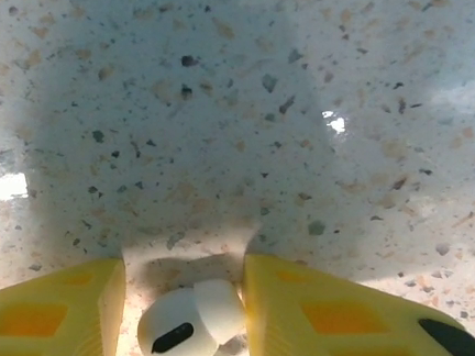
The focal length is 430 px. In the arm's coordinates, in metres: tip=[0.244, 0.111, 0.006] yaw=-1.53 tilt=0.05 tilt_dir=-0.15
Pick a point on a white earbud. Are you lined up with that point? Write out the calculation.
White earbud: pixel (189, 325)
Spot straight below the gripper: (180, 275)
Gap right in the image ≈ 0.002 m
Gap up in the image ≈ -0.003 m
Image right, in the arm's axes = (cos(yaw), sin(yaw)) = (cos(-1.53), sin(-1.53)) = (0.041, -0.999)
Image up, in the arm's axes = (-sin(yaw), cos(yaw)) = (0.999, 0.041)
Move = gap right × image right + gap up × image up = 0.002 × (0.041, -0.999) + (-0.003) × (0.999, 0.041) = (-0.003, -0.002) m
Goal = tip + move = (0.244, 0.111) + (-0.003, -0.002) = (0.241, 0.109) m
Length of the move = √((-0.003)² + (-0.002)²) = 0.004 m
Lined up (within 0.02 m)? 0.004 < 0.02, so yes
